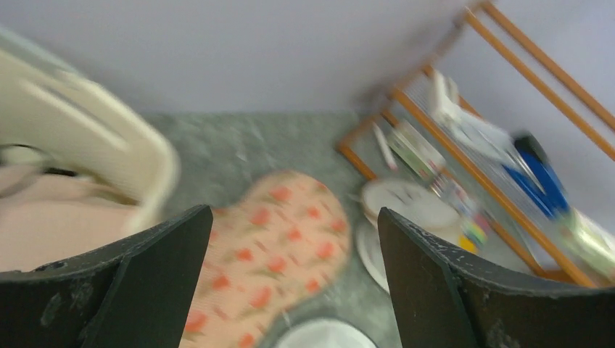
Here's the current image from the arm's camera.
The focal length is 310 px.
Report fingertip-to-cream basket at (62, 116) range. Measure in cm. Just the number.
30
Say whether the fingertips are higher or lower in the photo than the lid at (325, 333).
Higher.
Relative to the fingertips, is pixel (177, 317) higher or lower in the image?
Lower.
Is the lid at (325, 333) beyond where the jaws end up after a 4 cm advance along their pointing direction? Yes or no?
No.
